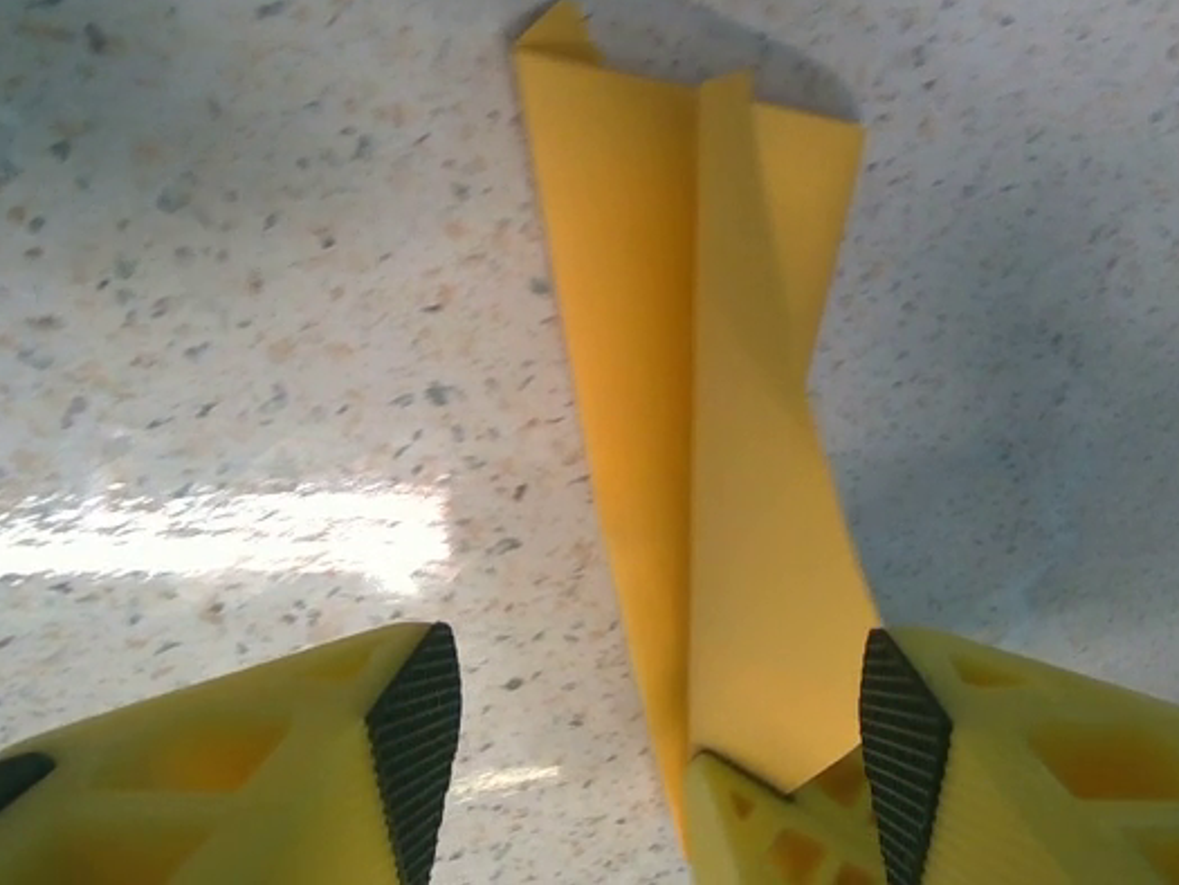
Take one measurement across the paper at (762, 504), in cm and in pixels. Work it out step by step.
Real span ~ 14.0 cm
Edges: (686, 87), (812, 777)
Span in the image = sqrt((812 - 686)**2 + (777 - 87)**2) = 701 px
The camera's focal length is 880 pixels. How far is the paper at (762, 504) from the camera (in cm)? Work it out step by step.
Depth = focal length * real span / span in the image = 880 * 14.0 / 701 = 17.6 cm
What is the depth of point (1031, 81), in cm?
21.2
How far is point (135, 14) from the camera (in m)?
0.11
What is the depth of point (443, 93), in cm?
13.7
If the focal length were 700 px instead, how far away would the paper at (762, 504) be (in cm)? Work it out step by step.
Depth = focal length * real span / span in the image = 700 * 14.0 / 701 = 14.0 cm
